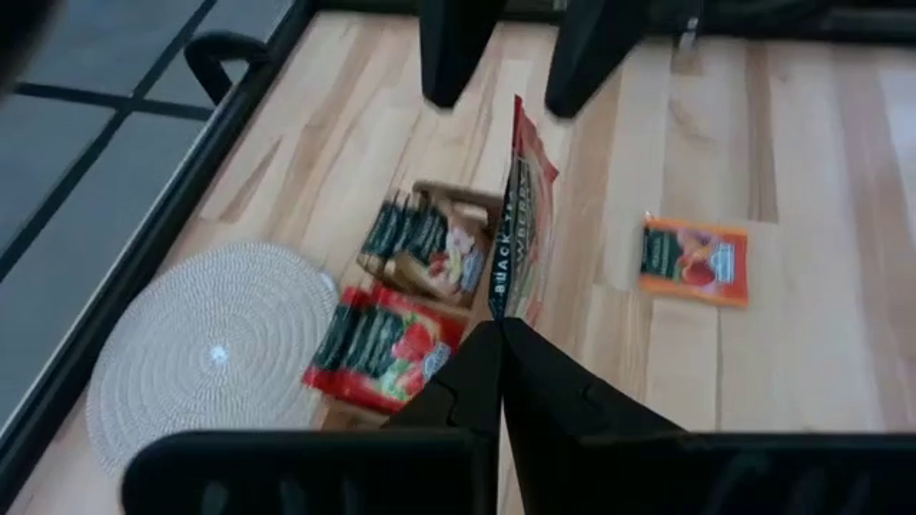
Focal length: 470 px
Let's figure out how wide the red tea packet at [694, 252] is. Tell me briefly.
The red tea packet at [694, 252] is approximately 7.3 cm in width.
